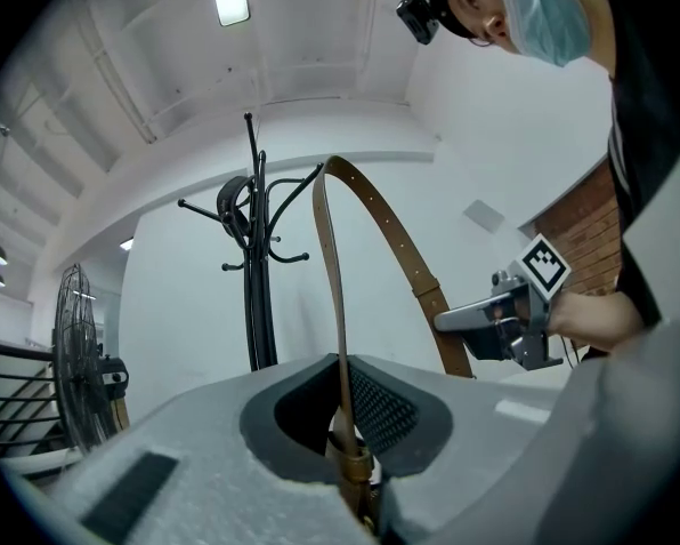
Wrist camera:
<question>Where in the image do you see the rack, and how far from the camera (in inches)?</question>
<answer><255, 266>, 13.6 inches</answer>
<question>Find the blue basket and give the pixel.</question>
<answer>I don't see a blue basket.</answer>
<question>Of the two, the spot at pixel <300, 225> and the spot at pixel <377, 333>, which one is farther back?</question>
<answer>Probably the spot at pixel <300, 225>.</answer>
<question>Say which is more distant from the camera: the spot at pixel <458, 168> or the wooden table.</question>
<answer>I don't see any wooden table in this image.</answer>
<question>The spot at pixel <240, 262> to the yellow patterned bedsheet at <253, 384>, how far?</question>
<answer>This photo doesn't show any yellow patterned bedsheet.</answer>
